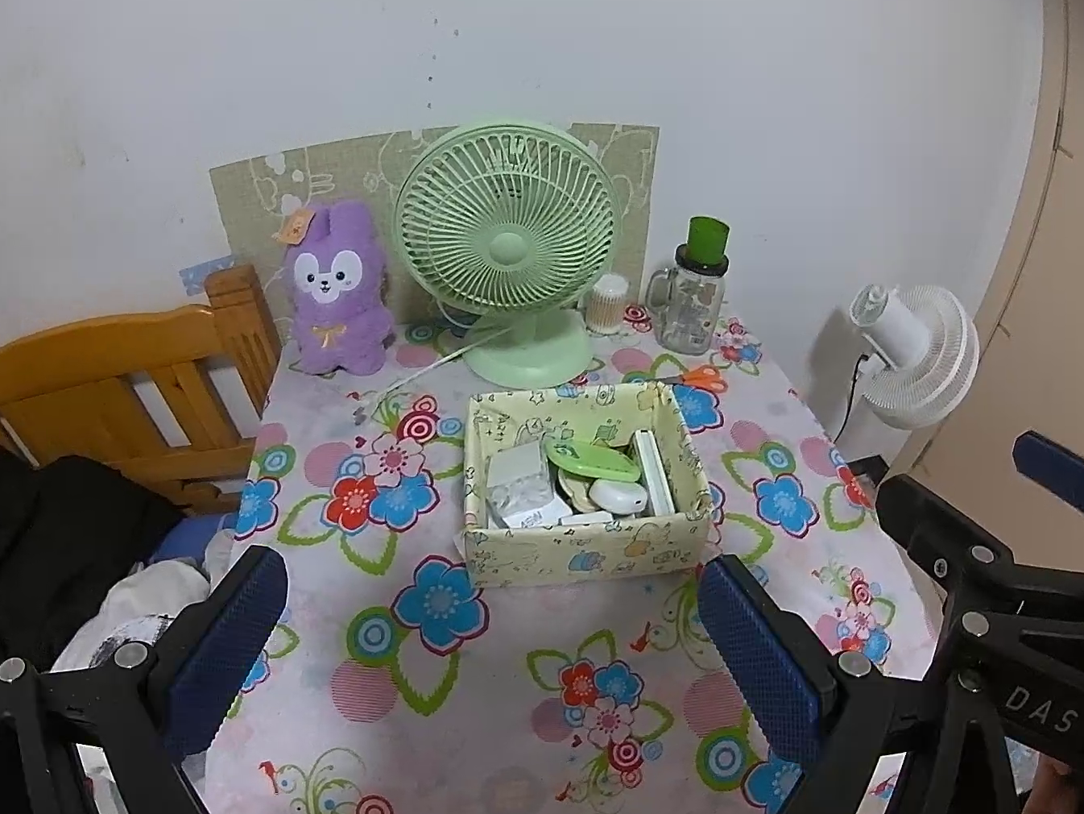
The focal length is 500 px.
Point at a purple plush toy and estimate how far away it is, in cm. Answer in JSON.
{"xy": [343, 324], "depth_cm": 59.8}
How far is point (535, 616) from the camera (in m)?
0.403
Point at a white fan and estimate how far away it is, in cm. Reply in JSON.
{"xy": [911, 375], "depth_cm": 65.1}
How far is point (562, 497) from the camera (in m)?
0.460
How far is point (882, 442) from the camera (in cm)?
123.2
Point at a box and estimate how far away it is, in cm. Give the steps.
Location: (606, 415)
Opposite edges: (574, 386), (590, 579)
Size in the image = √((590 − 574)² + (579 − 386)²) = 194 px
Actual size ≈ 17.9 cm
Depth = focal length × actual size / size in the image = 500 × 17.9 / 194 = 46.1 cm
